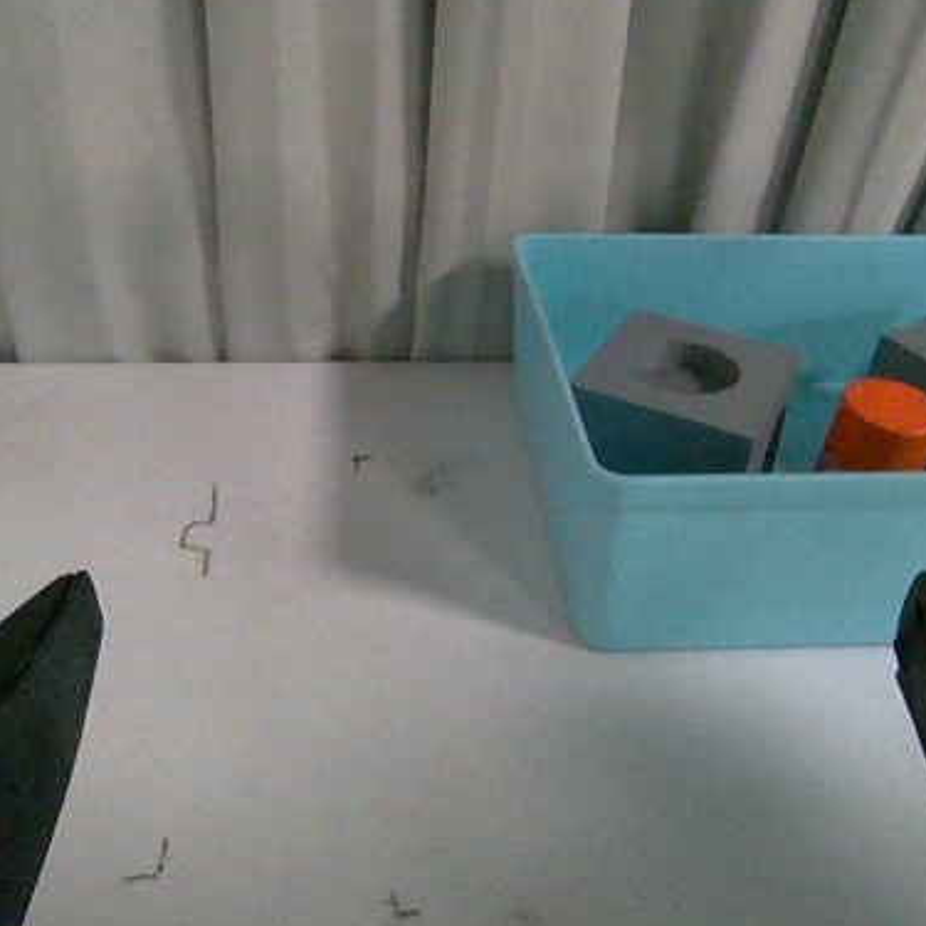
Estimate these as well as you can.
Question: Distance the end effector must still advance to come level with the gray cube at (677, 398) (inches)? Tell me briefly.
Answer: 12.4 in from the fingertips.

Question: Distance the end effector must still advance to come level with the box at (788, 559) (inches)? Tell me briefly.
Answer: 9.3 in from the fingertips.

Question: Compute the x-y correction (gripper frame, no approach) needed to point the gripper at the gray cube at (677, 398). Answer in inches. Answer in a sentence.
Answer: It's 4.9 in right and 6.6 in down.

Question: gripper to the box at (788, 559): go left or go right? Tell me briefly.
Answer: Hmm, right.

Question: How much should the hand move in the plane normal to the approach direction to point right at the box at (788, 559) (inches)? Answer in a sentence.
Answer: Go 6.1 in right and 7.8 in down.

